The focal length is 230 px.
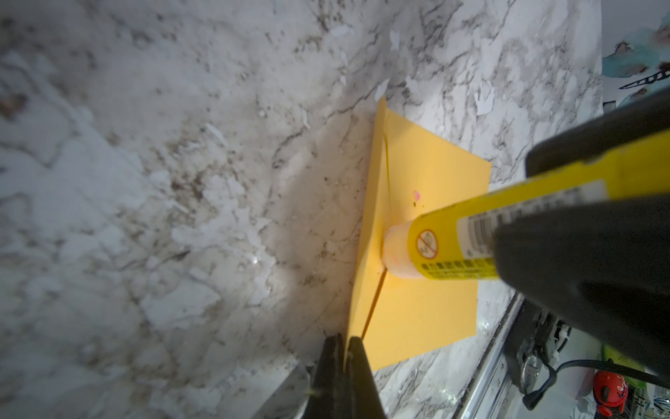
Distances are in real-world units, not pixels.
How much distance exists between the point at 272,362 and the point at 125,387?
0.128 feet

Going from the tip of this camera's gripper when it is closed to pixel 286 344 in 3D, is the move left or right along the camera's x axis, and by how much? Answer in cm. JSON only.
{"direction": "left", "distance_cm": 1.9}

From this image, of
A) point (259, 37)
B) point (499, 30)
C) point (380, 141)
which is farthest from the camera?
point (499, 30)

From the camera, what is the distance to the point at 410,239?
86 millimetres

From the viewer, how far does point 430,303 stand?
0.409ft

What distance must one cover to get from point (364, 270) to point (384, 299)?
18 mm

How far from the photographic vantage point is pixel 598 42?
0.873 feet

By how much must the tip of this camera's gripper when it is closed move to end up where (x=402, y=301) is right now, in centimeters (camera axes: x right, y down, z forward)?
(3.0, -1.2, 1.5)

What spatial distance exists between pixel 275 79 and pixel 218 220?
0.146 ft

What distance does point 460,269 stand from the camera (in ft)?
0.237

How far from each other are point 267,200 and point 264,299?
0.031 m

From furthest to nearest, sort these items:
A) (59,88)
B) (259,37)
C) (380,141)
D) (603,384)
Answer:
(603,384) → (380,141) → (259,37) → (59,88)

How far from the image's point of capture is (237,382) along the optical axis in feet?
0.249

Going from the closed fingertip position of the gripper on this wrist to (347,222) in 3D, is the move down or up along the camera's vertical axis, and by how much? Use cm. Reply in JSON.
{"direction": "up", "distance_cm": 4.7}

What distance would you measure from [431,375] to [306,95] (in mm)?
153

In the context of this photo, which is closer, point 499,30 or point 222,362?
point 222,362

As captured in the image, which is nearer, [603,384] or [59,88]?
[59,88]

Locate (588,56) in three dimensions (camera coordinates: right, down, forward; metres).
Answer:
(0.270, -0.159, 0.252)

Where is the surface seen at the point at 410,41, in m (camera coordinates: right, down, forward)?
(0.033, -0.072, 0.105)

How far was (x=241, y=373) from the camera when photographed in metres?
0.076

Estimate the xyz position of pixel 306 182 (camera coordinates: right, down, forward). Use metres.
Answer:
(-0.011, -0.010, 0.083)

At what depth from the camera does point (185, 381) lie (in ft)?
0.222

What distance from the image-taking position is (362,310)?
9.7cm

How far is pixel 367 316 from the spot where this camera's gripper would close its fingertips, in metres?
0.016

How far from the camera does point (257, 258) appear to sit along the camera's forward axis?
0.076 m

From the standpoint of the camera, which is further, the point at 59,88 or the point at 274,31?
the point at 274,31

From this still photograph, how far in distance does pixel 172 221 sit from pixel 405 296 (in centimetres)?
9.7
